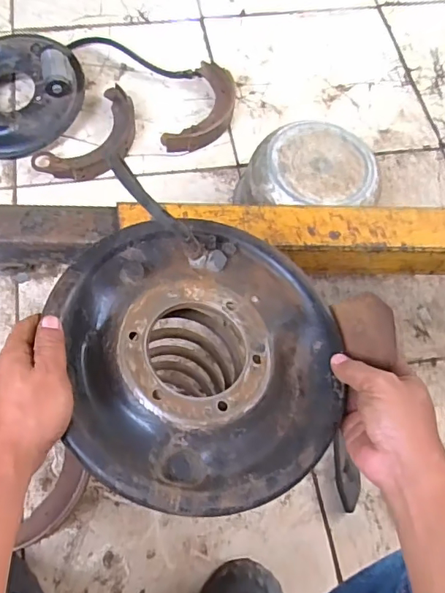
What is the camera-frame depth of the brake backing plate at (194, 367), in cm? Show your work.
Opposite edges: (45, 314), (332, 314)
Real size parallel to the image plane ~ 25.6 cm
Size in pixels = 332 - 45 = 287 px
Focal length ~ 500 px
Depth = focal length * real size / size in pixels = 500 * 25.6 / 287 = 44.6 cm
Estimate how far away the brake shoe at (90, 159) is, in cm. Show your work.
Opposite edges: (36, 171), (124, 91)
Real size parallel to the image plane ~ 21.6 cm
Size in pixels = sqrt((124 - 36)**2 + (171 - 91)**2) = 119 px
Depth = focal length * real size / size in pixels = 500 * 21.6 / 119 = 90.8 cm
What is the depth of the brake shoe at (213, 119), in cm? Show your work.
Opposite edges: (220, 66), (173, 153)
Real size parallel to the image plane ~ 18.9 cm
Size in pixels = sqrt((220 - 173)**2 + (153 - 66)**2) = 99 px
Depth = focal length * real size / size in pixels = 500 * 18.9 / 99 = 95.5 cm
